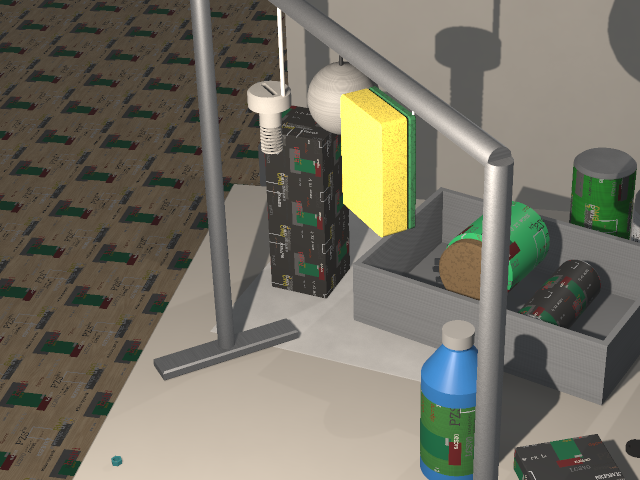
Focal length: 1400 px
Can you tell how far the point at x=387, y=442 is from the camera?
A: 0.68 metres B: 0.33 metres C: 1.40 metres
C: 1.40 metres

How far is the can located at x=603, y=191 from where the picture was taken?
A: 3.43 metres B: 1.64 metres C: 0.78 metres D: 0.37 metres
B: 1.64 metres

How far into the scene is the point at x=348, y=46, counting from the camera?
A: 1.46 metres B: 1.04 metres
B: 1.04 metres

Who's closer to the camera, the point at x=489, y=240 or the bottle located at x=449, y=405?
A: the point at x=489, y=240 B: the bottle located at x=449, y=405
A: the point at x=489, y=240

